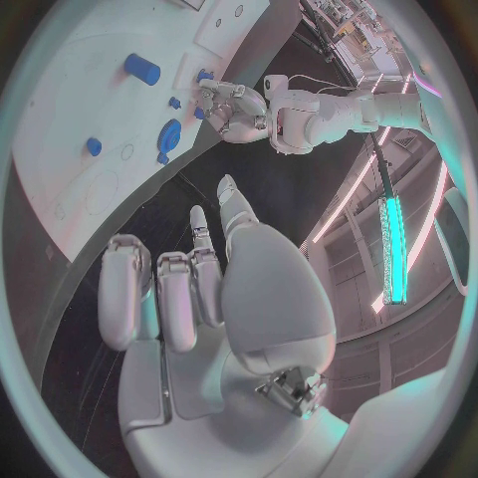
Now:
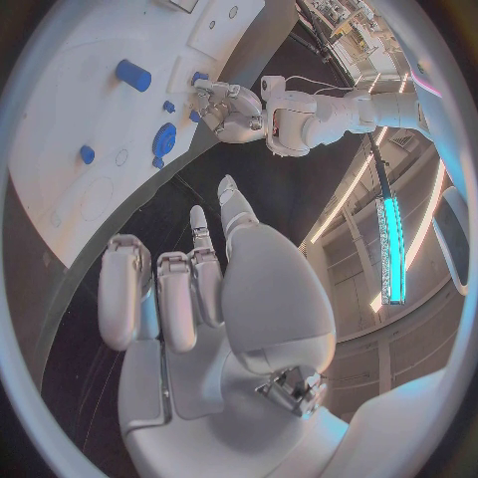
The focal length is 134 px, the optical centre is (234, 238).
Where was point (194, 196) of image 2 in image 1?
[197, 194]
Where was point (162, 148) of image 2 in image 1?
[167, 144]
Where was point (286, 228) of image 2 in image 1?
[288, 227]
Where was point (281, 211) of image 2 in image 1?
[283, 210]
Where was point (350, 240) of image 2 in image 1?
[351, 240]
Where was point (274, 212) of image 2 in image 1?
[276, 211]
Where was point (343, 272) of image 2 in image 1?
[344, 272]
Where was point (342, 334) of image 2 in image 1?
[342, 334]
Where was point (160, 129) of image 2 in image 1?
[166, 125]
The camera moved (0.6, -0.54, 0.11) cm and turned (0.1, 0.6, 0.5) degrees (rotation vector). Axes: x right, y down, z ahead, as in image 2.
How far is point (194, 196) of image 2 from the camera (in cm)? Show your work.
Match in image 1: (197, 194)
Lens distortion: too large to triangulate
Estimated depth ≈ 96.2 cm
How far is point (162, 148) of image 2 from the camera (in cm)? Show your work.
Match in image 1: (167, 144)
Lens distortion: too large to triangulate
Estimated depth ≈ 21.7 cm
